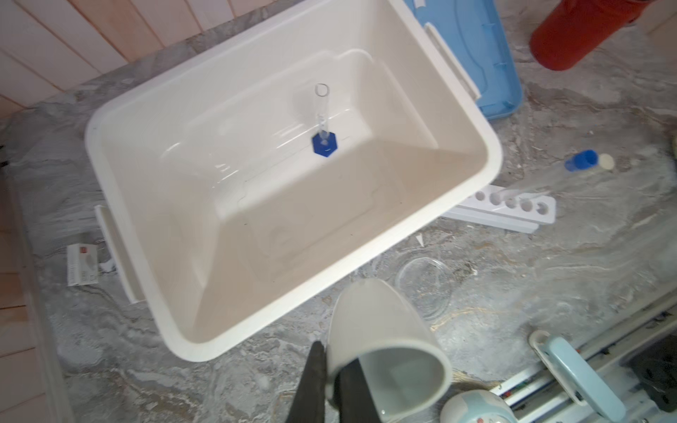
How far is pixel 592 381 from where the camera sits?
0.301m

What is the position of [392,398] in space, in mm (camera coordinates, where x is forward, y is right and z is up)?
(92, 24, -66)

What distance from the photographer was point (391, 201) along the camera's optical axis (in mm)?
382

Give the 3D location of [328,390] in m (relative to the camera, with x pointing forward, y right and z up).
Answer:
(0.075, -0.001, -0.051)

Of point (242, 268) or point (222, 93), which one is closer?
point (222, 93)

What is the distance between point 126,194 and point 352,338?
0.241 m

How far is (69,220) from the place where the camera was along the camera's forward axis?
376 millimetres

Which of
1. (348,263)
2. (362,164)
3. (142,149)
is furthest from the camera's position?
(362,164)

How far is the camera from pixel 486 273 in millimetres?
365

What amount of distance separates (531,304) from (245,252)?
443 mm

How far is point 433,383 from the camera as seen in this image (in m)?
0.087

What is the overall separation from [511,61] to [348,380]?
53.6 cm

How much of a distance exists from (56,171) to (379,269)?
21.53 inches

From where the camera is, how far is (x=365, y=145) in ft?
1.294

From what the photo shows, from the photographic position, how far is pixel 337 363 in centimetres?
7.5

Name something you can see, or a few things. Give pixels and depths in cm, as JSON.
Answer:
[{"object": "small white dish", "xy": [384, 340], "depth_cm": 7.3}]

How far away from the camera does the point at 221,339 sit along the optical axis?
0.613ft
